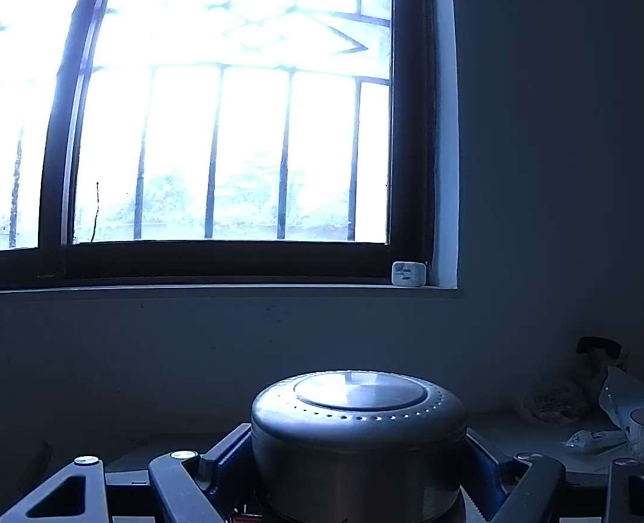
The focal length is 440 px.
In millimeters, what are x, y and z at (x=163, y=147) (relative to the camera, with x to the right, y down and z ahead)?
(-317, -235, 826)

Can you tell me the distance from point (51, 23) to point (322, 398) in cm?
111.5

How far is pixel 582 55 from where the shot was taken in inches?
33.96

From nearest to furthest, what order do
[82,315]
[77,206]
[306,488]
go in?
[306,488] < [82,315] < [77,206]

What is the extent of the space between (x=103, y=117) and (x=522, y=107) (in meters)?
0.864

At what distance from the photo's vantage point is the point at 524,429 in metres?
0.717

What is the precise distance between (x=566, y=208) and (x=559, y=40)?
42.9 centimetres

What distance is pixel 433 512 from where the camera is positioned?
0.097m

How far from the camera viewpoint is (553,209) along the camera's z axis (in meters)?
0.841

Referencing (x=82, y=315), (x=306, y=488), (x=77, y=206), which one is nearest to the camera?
(x=306, y=488)

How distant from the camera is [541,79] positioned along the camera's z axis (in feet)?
2.760

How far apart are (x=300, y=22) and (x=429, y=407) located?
97.0 cm

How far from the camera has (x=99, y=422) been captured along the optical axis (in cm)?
65.9

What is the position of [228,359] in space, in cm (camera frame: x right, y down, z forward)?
(-15.6, 15.9, 70.8)

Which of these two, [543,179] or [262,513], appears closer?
[262,513]

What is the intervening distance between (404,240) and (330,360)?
310 millimetres

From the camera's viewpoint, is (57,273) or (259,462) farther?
(57,273)

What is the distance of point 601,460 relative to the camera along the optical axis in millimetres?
545

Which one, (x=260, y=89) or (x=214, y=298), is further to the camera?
(x=260, y=89)

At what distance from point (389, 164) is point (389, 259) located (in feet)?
0.657

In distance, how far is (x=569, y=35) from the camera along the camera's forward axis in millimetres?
858

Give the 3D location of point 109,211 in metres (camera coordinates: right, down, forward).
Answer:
(-0.421, -0.112, 0.804)

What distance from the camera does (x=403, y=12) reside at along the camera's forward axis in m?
0.893
